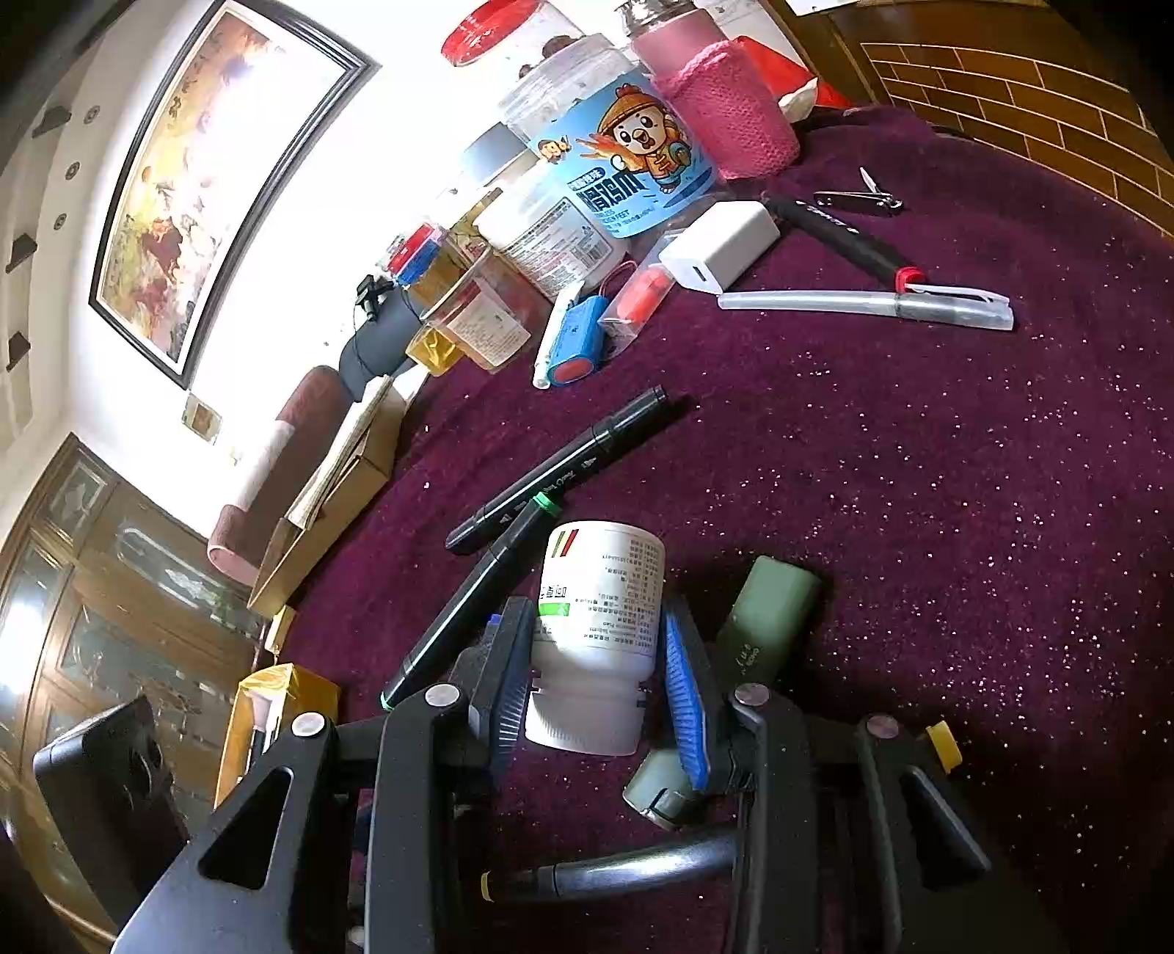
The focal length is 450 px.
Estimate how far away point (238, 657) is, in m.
2.233
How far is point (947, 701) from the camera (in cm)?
7.1
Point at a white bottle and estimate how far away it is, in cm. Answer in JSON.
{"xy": [593, 654], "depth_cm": 9.9}
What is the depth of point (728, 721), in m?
0.073
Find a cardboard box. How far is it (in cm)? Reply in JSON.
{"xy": [360, 472], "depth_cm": 38.7}
